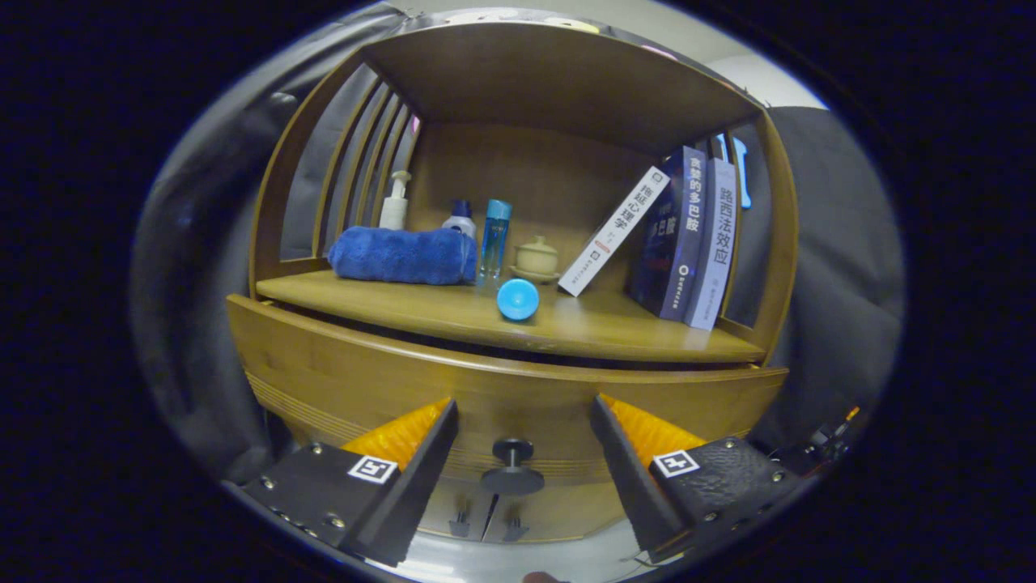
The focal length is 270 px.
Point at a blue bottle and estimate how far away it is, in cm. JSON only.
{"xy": [495, 237], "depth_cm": 40.5}
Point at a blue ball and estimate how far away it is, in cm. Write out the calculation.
Pixel: (518, 299)
Edges: (496, 300), (539, 300)
Size in pixels = 539 - 496 = 43 px
Physical size ≈ 3.3 cm
Distance from the camera = focal length · physical size / size in pixels = 270 · 3.3 / 43 = 20.7 cm
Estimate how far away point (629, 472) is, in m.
0.075
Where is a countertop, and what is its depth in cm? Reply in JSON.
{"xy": [453, 312], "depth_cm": 20.4}
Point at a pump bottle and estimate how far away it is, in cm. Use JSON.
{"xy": [395, 202], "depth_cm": 37.3}
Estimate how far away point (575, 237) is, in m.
0.490
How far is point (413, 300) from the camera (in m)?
0.215
